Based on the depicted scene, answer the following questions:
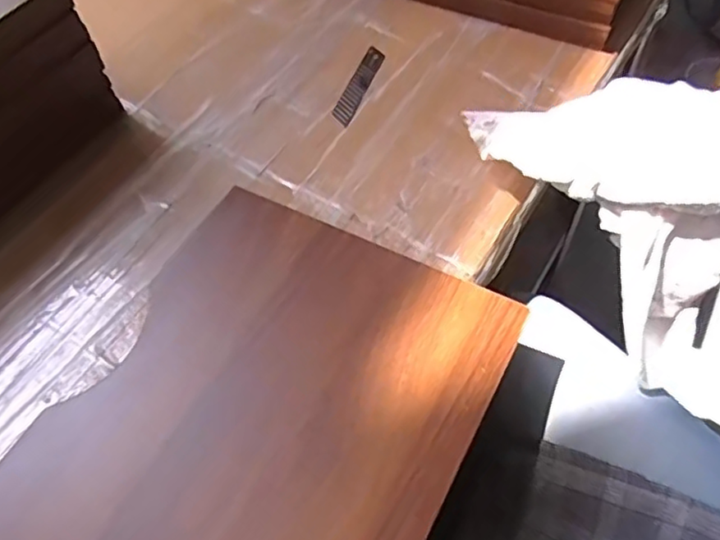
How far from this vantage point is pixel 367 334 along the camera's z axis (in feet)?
1.368

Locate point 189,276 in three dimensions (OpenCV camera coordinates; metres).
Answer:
(-0.120, 0.004, 0.442)

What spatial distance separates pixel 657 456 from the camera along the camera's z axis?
0.439 meters

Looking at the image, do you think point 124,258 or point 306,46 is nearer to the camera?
point 124,258

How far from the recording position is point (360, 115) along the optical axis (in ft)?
1.754

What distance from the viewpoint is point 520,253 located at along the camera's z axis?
56.2cm

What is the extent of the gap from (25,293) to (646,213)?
0.427 meters

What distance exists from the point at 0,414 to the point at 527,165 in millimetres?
370

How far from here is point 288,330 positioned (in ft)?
1.393

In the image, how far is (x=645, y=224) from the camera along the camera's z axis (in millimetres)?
405

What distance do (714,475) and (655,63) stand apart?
5.179 ft

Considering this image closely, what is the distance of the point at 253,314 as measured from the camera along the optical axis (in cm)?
43.0

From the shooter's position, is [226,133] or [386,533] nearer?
[386,533]

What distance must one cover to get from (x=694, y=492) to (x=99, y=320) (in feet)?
1.381

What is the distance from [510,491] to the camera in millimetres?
493

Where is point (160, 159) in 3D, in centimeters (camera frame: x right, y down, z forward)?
(-16.2, -9.0, 51.2)

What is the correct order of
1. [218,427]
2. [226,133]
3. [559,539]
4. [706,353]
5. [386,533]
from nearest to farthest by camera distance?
[386,533] < [218,427] < [559,539] < [226,133] < [706,353]

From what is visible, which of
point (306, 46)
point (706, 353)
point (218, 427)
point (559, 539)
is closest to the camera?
point (218, 427)

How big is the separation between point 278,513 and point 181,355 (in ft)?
0.403

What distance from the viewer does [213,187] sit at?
492mm

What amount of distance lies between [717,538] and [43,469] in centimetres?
41.8

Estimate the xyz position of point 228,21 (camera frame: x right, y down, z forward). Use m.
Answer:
(-0.130, -0.246, 0.622)

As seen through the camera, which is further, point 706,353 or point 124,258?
point 706,353
